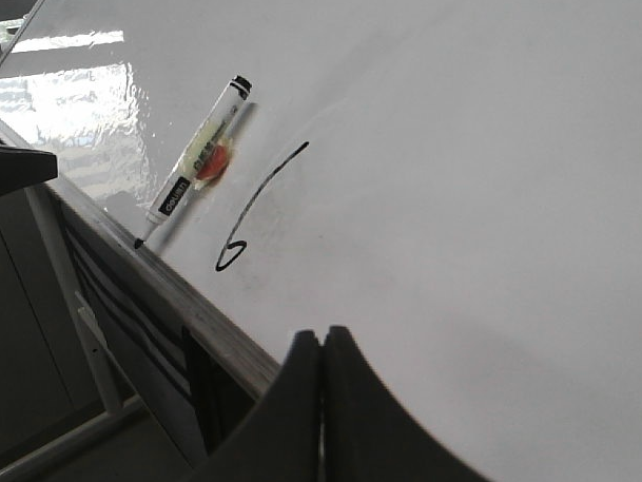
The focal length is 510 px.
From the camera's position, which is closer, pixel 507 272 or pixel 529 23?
pixel 507 272

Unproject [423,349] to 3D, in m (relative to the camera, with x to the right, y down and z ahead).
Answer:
(0.046, 0.048, 0.232)

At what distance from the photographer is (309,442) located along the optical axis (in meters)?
0.072

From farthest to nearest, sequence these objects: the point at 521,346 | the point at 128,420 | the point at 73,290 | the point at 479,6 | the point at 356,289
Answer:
the point at 128,420, the point at 73,290, the point at 479,6, the point at 356,289, the point at 521,346

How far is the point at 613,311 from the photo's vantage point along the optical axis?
195 mm

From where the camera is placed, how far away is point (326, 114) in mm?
327

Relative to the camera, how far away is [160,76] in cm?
49.3

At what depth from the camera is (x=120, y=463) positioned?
1274mm

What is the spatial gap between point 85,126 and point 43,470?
1076mm

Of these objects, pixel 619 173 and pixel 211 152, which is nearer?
pixel 619 173

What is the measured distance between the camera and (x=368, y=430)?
0.074 metres

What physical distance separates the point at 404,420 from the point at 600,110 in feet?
0.671

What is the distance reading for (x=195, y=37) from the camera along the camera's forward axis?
0.484m

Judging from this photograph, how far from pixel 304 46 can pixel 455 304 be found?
0.759ft

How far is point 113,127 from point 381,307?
0.373 meters

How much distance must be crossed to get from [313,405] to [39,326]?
1.202m

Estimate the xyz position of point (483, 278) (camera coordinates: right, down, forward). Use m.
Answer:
(0.072, 0.017, 0.228)

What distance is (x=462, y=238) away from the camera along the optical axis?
0.241 metres

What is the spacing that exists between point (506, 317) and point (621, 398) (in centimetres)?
4.9

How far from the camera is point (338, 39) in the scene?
351 mm

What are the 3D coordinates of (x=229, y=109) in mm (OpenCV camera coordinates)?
(-64, -92, 360)

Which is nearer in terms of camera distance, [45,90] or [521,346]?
[521,346]

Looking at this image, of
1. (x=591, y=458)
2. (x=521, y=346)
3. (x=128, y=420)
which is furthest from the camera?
(x=128, y=420)
